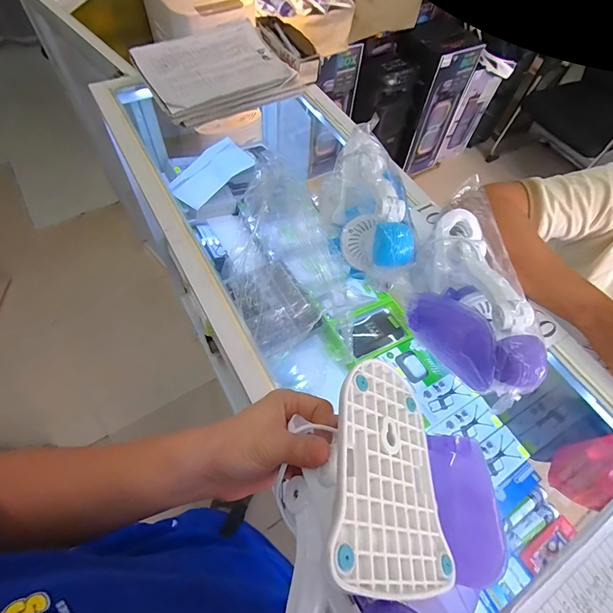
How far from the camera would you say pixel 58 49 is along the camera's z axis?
3.714ft

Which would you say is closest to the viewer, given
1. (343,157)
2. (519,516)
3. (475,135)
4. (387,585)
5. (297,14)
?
(387,585)

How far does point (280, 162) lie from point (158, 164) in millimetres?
326

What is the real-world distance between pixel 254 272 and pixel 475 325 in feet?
1.615

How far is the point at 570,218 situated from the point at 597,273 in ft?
0.328

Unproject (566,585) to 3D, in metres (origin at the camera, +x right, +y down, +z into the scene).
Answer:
(0.238, 0.256, 0.332)

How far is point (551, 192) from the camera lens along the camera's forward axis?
511 mm

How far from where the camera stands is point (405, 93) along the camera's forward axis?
72.45 inches

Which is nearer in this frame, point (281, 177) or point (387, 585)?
point (387, 585)

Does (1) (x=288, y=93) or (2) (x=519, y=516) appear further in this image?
(1) (x=288, y=93)

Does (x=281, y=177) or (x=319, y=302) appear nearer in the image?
(x=319, y=302)

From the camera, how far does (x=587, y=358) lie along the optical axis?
1.531 feet

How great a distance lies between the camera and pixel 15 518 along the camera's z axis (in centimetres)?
27.2

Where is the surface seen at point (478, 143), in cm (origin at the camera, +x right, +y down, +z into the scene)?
(118.1, -112.0, 248.4)

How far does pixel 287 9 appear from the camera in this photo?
1.547 meters

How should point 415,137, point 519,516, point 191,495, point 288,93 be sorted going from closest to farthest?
point 191,495
point 519,516
point 288,93
point 415,137

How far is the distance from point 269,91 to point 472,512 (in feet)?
2.378

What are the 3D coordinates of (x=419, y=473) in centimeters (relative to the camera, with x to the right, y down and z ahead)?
(8.1, 11.9, 25.7)

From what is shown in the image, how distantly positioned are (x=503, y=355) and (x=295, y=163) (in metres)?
0.845

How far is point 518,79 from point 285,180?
6.499 feet

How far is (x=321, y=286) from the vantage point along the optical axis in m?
0.768

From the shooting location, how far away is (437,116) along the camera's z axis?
2.031 metres

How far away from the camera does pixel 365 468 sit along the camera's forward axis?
0.219 metres
